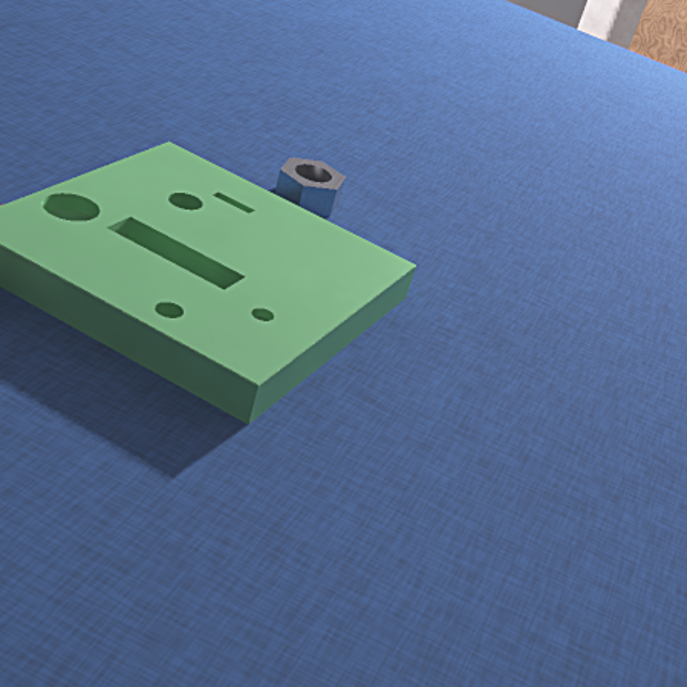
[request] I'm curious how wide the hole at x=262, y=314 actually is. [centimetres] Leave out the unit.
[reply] 1
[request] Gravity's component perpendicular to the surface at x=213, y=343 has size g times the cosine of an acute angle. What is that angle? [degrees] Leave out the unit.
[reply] 0
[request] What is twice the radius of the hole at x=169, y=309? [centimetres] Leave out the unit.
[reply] 1
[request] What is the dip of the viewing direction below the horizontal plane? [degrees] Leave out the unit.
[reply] 32
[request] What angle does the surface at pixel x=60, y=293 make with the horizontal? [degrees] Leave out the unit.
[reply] 90
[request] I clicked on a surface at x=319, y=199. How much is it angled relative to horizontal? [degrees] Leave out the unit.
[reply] 90
